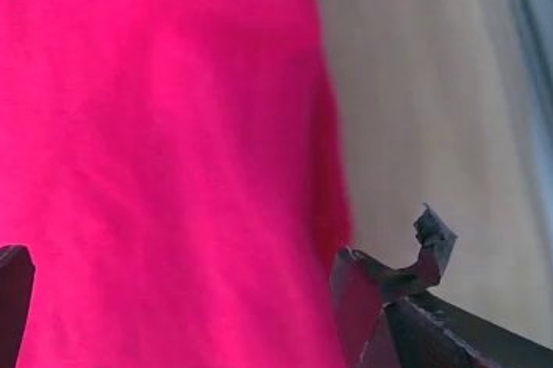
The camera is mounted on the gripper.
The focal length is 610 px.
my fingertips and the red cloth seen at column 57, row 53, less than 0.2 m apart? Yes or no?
Yes.
